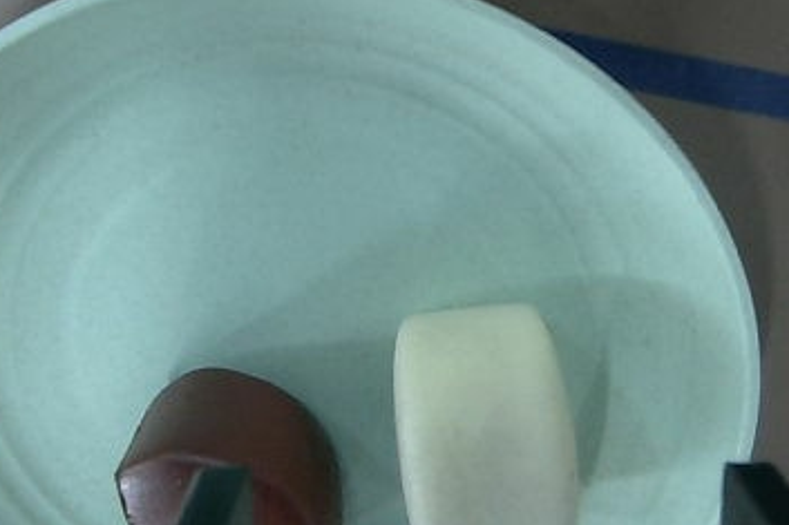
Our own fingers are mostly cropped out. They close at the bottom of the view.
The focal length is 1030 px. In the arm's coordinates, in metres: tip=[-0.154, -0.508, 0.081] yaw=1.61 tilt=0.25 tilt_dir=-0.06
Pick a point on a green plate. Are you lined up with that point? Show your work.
Green plate: pixel (244, 159)
Where the gripper would land: (464, 274)
Gap right in the image ≈ -0.048 m
Gap up in the image ≈ 0.028 m
Image right, in the arm's axes = (cos(yaw), sin(yaw)) = (cos(1.61), sin(1.61)) = (-0.039, 0.999)
Image up, in the arm's axes = (-sin(yaw), cos(yaw)) = (-0.999, -0.039)
Move = gap right * image right + gap up * image up = -0.048 * (-0.039, 0.999) + 0.028 * (-0.999, -0.039) = (-0.026, -0.049) m
New position = tip + move = (-0.154, -0.508) + (-0.026, -0.049) = (-0.180, -0.557) m
Length of the move = sqrt((-0.026)^2 + (-0.049)^2) = 0.055 m
Lined up (within 0.02 m)? 0.055 >= 0.02, so no
